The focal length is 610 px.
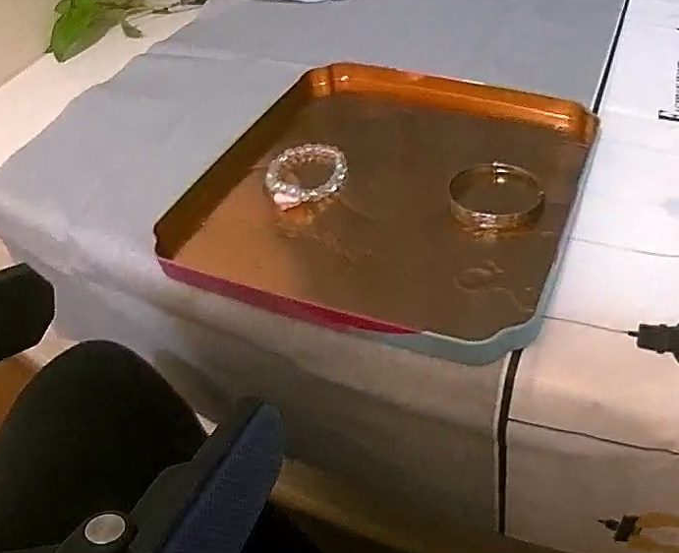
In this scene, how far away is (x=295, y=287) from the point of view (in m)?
0.357

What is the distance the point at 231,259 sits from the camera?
1.258 ft

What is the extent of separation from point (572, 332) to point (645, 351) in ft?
0.132

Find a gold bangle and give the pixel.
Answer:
(496, 200)

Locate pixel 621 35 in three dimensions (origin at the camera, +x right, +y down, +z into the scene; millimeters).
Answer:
(281, -249, 536)

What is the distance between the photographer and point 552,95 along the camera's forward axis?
1.439 ft

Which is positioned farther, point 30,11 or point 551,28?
point 30,11

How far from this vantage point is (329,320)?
0.323 metres

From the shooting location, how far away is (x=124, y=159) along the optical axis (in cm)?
49.0

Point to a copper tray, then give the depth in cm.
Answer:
(401, 116), 47.1 cm

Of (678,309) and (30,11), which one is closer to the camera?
(678,309)

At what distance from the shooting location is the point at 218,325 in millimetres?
372

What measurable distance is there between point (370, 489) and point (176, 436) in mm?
158

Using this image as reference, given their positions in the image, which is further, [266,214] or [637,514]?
[266,214]

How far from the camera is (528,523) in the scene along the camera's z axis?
1.233 ft

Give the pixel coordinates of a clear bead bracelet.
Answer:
(305, 175)

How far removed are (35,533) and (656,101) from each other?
1.771ft

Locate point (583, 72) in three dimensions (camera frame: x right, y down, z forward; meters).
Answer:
(0.214, -0.185, 0.490)

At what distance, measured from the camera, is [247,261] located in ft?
1.244

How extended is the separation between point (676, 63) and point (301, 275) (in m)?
0.416
